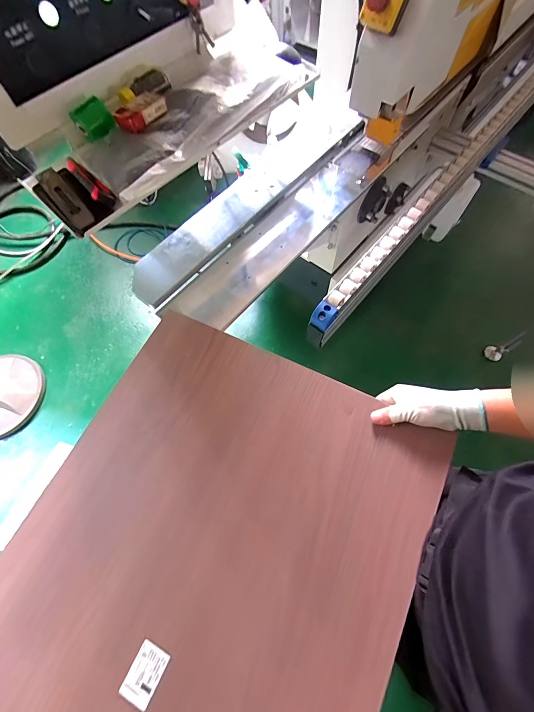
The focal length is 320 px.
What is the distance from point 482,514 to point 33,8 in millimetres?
986

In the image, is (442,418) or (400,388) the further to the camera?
(400,388)

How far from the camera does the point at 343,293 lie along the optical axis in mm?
675

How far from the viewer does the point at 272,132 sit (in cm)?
213.8

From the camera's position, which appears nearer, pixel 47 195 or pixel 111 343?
pixel 47 195

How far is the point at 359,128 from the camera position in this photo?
2.985ft

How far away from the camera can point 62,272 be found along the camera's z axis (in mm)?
2076

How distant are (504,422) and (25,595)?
0.741 m

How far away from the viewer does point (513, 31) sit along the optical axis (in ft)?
3.795

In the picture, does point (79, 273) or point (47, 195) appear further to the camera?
point (79, 273)

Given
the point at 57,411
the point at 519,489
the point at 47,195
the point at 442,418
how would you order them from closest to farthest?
the point at 519,489 → the point at 442,418 → the point at 47,195 → the point at 57,411

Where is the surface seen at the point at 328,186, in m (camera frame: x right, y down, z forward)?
(0.181, -0.497, 0.933)

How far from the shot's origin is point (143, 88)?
0.653 metres

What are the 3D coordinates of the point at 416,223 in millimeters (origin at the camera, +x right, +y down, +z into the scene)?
(358, -316, 760)

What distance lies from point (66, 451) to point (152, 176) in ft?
4.426

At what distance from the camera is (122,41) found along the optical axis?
63.1 cm

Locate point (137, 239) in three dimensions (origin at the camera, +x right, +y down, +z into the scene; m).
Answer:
(-0.878, -0.792, 2.159)

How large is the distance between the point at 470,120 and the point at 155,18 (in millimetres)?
1619

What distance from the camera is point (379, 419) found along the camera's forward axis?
19.69 inches

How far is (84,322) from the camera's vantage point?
186.6 cm

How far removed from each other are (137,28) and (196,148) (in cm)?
30.7

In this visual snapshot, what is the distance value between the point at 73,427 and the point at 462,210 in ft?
7.421

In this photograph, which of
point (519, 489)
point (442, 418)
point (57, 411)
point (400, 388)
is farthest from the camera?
point (57, 411)
